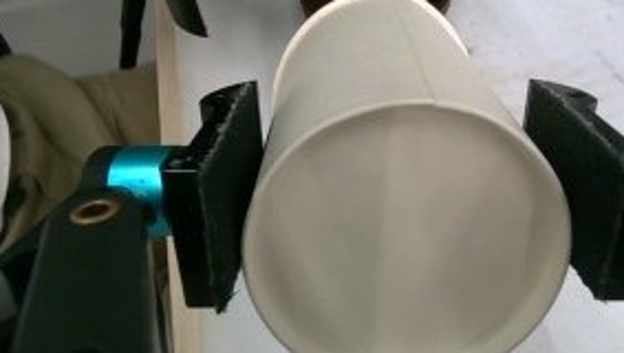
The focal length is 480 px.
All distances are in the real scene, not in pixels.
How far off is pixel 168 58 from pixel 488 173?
28.5 cm

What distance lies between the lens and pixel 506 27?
0.300m

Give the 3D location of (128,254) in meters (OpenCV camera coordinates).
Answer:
(-0.023, 0.010, 0.064)

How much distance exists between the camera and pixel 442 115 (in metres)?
0.071

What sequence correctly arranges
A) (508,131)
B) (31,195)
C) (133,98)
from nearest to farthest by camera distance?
(508,131)
(31,195)
(133,98)

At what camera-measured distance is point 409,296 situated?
0.086m

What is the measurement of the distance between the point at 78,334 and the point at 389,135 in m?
0.047

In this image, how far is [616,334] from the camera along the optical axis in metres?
0.201

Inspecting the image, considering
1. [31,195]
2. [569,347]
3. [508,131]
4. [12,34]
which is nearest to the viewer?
[508,131]

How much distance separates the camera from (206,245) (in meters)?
0.080

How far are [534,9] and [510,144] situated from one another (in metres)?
0.284

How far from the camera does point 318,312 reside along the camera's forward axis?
9.0cm

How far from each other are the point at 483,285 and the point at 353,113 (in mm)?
40

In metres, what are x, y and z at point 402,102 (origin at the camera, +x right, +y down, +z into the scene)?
(0.014, -0.011, 0.070)

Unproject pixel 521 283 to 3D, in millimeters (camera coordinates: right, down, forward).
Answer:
(38, 19, 84)

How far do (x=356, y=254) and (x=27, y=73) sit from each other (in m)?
0.413

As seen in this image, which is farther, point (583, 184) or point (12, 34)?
point (12, 34)

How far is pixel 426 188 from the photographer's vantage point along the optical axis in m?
0.077

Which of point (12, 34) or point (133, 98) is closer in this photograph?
point (133, 98)

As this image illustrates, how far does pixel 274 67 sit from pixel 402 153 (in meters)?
0.243

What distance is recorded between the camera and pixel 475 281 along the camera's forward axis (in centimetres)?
8.4

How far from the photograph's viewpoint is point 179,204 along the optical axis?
7.8 cm

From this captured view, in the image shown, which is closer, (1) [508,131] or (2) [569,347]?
(1) [508,131]
